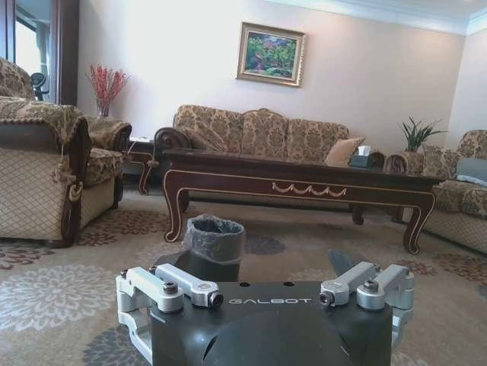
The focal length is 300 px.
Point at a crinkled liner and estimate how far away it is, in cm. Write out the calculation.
Location: (214, 238)
Opposite edges: (186, 232), (242, 246)
Span in pixels = √((242 - 186)² + (246 - 232)²) = 58 px
True span ≈ 22.1 cm
Distance from the camera = focal length · true span / span in pixels = 300 · 22.1 / 58 = 114.3 cm
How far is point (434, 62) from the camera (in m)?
3.971
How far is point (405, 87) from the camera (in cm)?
396.3
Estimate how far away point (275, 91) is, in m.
3.750
